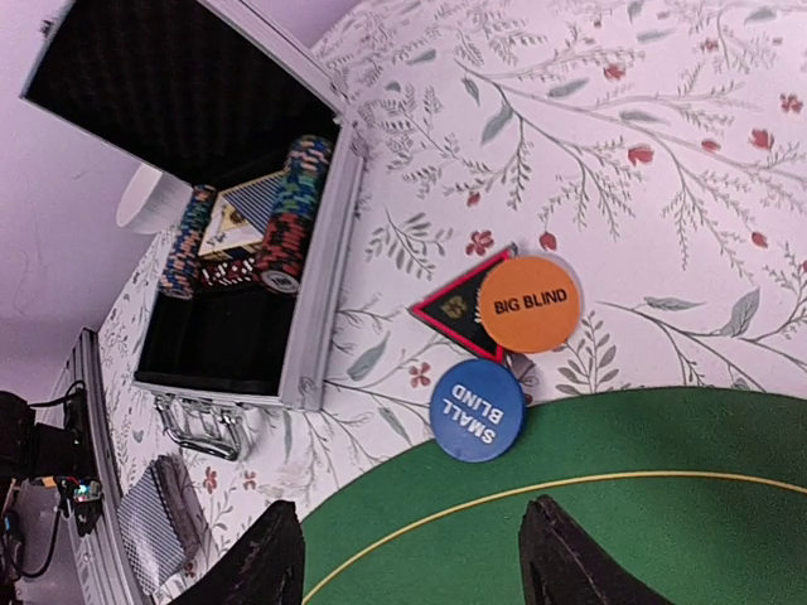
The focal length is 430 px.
closer to camera (the black red-edged triangle vs the case lid): black red-edged triangle
width of the orange BIG BLIND disc in scene (centimeters): 4.8
